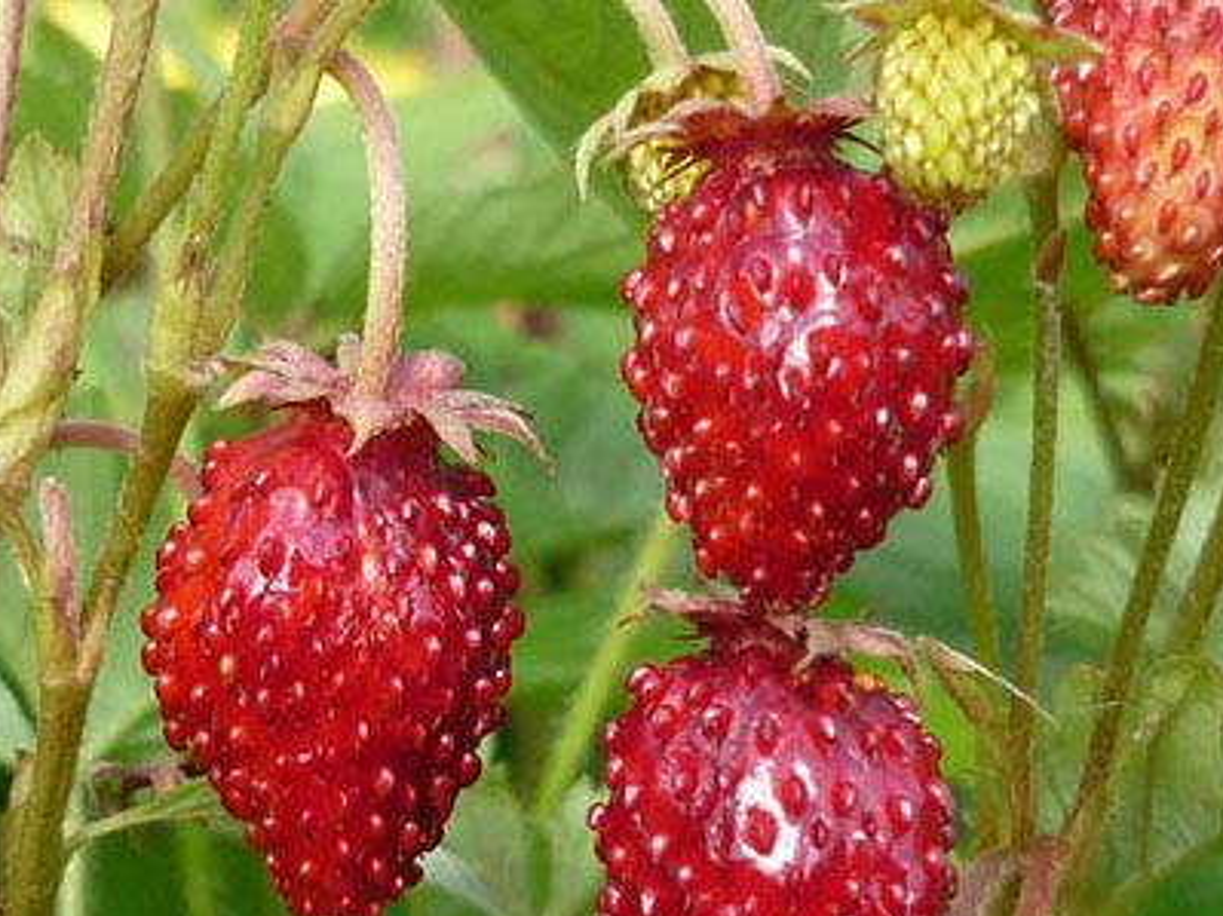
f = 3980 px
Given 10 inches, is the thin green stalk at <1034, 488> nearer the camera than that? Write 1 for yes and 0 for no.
1

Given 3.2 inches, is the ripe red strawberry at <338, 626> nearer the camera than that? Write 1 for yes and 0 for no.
0

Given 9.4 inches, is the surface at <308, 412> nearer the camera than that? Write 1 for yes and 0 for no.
1

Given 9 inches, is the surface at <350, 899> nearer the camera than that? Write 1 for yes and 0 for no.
1

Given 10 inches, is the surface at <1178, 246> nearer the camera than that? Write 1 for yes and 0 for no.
1

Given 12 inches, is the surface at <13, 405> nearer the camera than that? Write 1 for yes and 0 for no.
1

